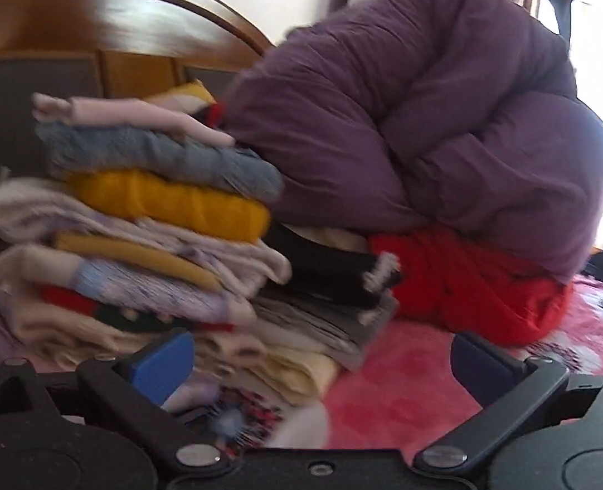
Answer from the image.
Input: Depth reading at pixel (538, 286)? Use inches. Roughly is fine. Number only.
Output: 27
Input: Distance from pixel (341, 28) to pixel (95, 116)? Use inches. Roughly is fine. Number only.
Output: 22
Input: What's the straight distance from pixel (122, 368) over to pixel (53, 19)? Use inches. Roughly is fine. Number only.
Output: 37
Input: is pixel (165, 194) closer than 6 inches to the camera
Return a boolean.
Output: false
Input: How far is pixel (538, 286) located from pixel (165, 194)? Use inches. Roughly is fine. Number only.
Output: 26
Input: Need the farther of pixel (53, 19) and pixel (95, 116) from the camera.
Output: pixel (53, 19)
